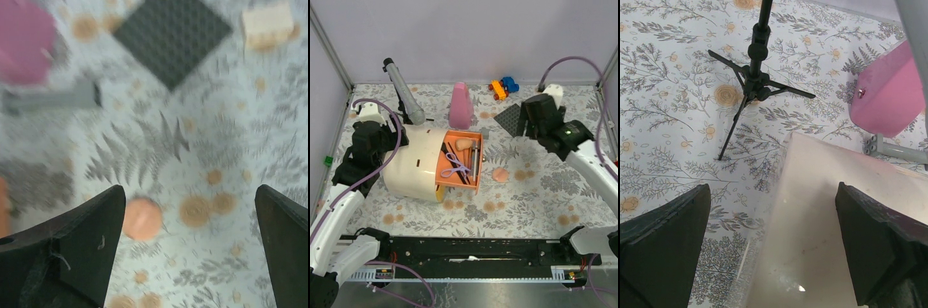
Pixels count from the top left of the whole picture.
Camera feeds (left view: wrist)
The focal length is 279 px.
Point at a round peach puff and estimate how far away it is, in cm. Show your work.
Location: (143, 218)
Edges: (139, 240), (146, 198)
Size in the image = sqrt((146 - 139)**2 + (240 - 198)**2) = 43 px
Actual size ~ 5.8 cm
Distance = focal length * actual size / size in the image = 279 * 5.8 / 43 = 37.6 cm
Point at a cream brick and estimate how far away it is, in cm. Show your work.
Location: (267, 22)
Edges: (244, 31), (294, 22)
Size in the image = sqrt((294 - 244)**2 + (31 - 22)**2) = 51 px
Actual size ~ 6.8 cm
Distance = focal length * actual size / size in the image = 279 * 6.8 / 51 = 37.2 cm
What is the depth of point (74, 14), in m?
0.414
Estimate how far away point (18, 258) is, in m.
0.060
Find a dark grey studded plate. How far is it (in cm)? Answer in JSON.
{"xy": [172, 35], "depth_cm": 39.7}
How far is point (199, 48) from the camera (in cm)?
39.6
